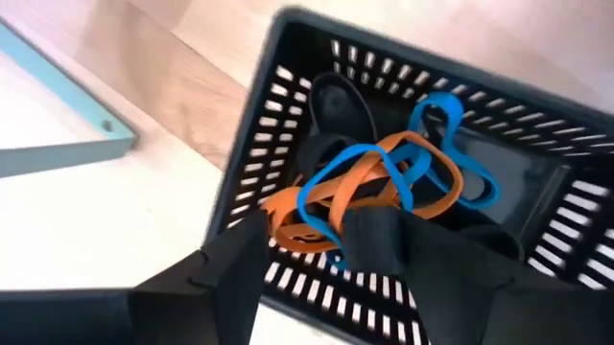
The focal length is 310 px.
Question: How far to the side of the end effector does the basket seen at (287, 125) lie? Measure in mm.
Answer: 20 millimetres to the left

Question: Work out how far the basket seen at (287, 125) is from the camera's viewpoint. Measure in mm.
Answer: 151 millimetres

Question: Based on the hand-eye camera, up or down to aim at the basket seen at (287, 125)?
Answer: up

